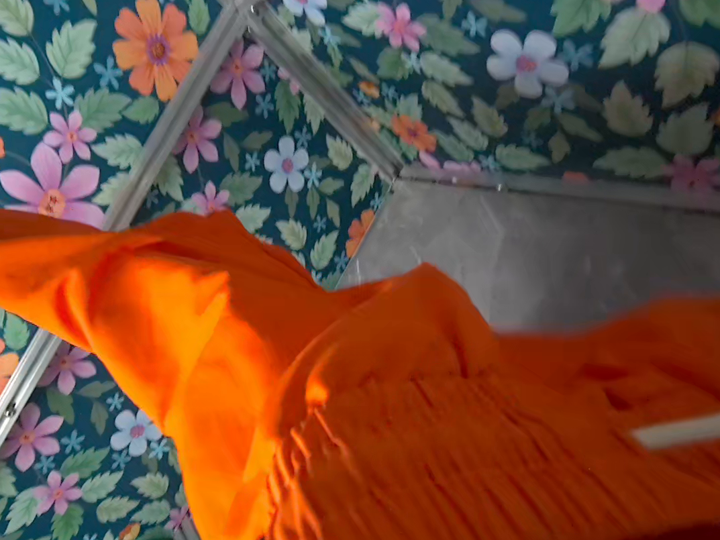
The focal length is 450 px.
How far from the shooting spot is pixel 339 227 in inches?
35.35

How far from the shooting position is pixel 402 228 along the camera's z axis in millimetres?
806

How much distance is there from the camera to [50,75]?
54.6cm

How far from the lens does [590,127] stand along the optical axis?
1.873 feet

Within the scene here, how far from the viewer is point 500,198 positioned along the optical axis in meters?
0.705

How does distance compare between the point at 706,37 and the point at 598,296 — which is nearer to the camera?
the point at 706,37

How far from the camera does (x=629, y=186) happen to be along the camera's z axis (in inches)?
24.06

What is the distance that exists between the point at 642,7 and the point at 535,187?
28.8 cm

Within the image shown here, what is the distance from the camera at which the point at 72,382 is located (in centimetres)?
63.8

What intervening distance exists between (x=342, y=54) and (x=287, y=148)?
0.567 ft

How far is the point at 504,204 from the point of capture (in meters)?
0.696

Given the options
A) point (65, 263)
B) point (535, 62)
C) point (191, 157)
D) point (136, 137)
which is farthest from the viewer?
point (191, 157)

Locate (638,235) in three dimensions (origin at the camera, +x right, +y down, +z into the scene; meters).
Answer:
(0.305, -0.033, 0.561)

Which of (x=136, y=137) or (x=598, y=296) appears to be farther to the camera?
(x=136, y=137)

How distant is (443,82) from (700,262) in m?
0.343

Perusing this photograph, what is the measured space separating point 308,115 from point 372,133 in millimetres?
125

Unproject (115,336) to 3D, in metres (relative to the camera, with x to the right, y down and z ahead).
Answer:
(-0.131, 0.033, 0.222)

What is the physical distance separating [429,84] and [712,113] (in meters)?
0.305

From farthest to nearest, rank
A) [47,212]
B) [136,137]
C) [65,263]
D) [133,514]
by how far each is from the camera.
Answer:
1. [133,514]
2. [136,137]
3. [47,212]
4. [65,263]

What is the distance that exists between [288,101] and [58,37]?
0.348 meters

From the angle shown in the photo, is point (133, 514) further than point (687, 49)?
Yes

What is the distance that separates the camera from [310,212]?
33.44 inches

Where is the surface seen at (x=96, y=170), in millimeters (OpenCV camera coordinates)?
(-375, -134, 602)
